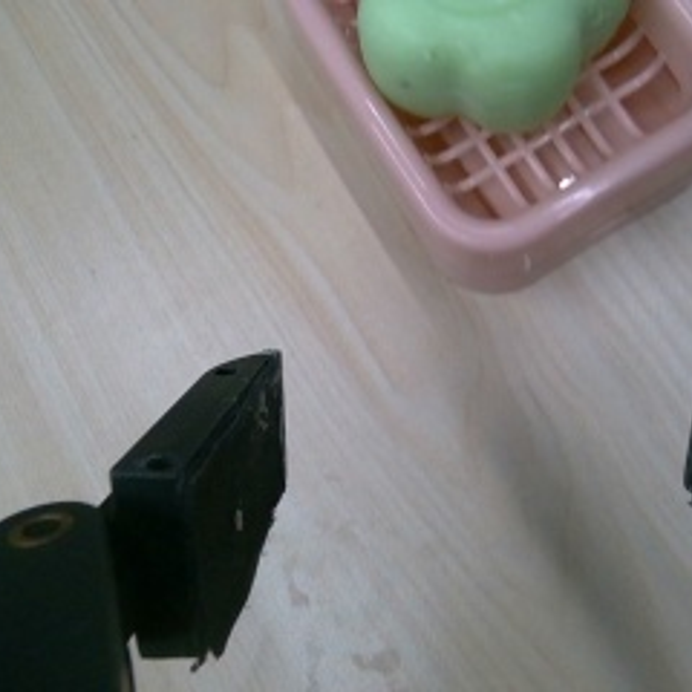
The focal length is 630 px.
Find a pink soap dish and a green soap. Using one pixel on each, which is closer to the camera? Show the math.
Pink soap dish: at (508, 197), depth ≈ 16.3 cm
Green soap: at (474, 59), depth ≈ 13.4 cm
Comparison: 13.4 < 16.3
Answer: green soap
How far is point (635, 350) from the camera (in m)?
0.167
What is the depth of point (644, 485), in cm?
16.1
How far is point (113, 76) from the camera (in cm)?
20.1
